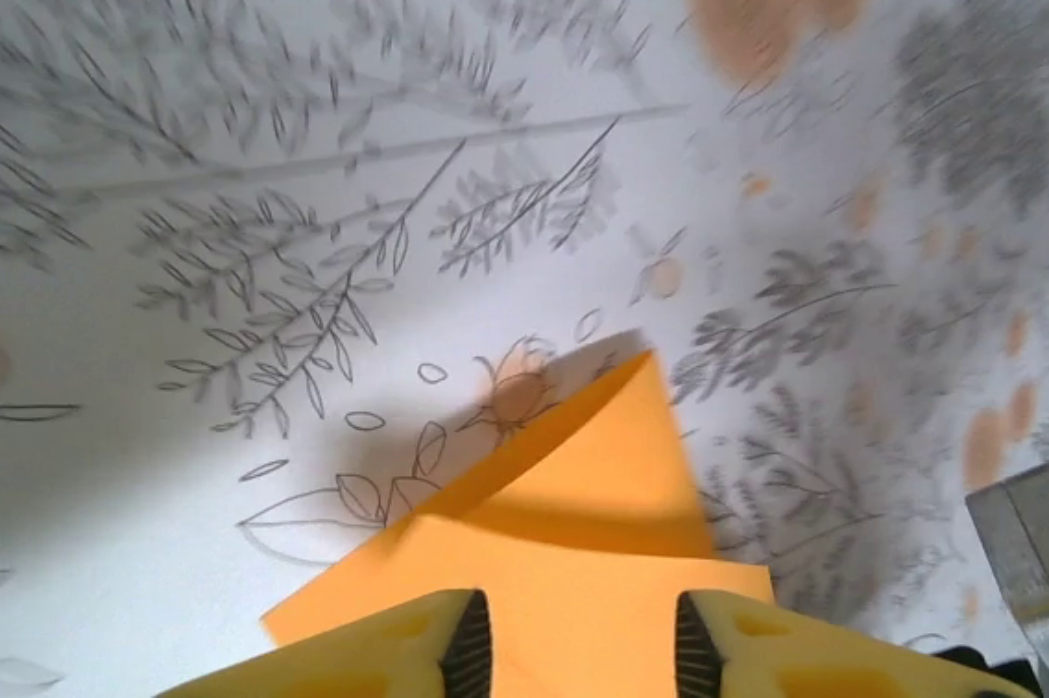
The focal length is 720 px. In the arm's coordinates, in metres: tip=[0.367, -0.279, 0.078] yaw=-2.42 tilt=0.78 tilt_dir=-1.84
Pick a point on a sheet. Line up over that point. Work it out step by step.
Sheet: pixel (324, 174)
Spot straight below the gripper: (397, 530)
Offset right in the picture ~ -0.013 m
Offset up in the picture ~ 0.064 m
Picture right, in the arm's axes = (cos(yaw), sin(yaw)) = (cos(-2.42), sin(-2.42)) = (-0.751, -0.661)
Picture up, in the arm's axes = (-sin(yaw), cos(yaw)) = (0.661, -0.751)
Move = offset right * picture right + offset up * picture up = -0.013 * (-0.751, -0.661) + 0.064 * (0.661, -0.751) = (0.052, -0.039) m
Goal = tip + move = (0.367, -0.279) + (0.052, -0.039) = (0.419, -0.318) m
Distance to move = sqrt(0.052**2 + (-0.039)**2) = 0.065 m
Lined up before the move (within 0.02 m)? 0.065 >= 0.02, so no
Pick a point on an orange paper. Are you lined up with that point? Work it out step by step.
Orange paper: pixel (577, 525)
Spot straight below the gripper: (397, 530)
Offset right in the picture ~ 0.042 m
Offset up in the picture ~ -0.007 m
Picture right, in the arm's axes = (cos(yaw), sin(yaw)) = (cos(-2.42), sin(-2.42)) = (-0.751, -0.661)
Picture up, in the arm's axes = (-sin(yaw), cos(yaw)) = (0.661, -0.751)
Move = offset right * picture right + offset up * picture up = 0.042 * (-0.751, -0.661) + (-0.007) * (0.661, -0.751) = (-0.036, -0.023) m
Goal = tip + move = (0.367, -0.279) + (-0.036, -0.023) = (0.331, -0.302) m
Distance to move = sqrt((-0.036)**2 + (-0.023)**2) = 0.043 m
Lined up (within 0.02 m)? 0.043 >= 0.02, so no
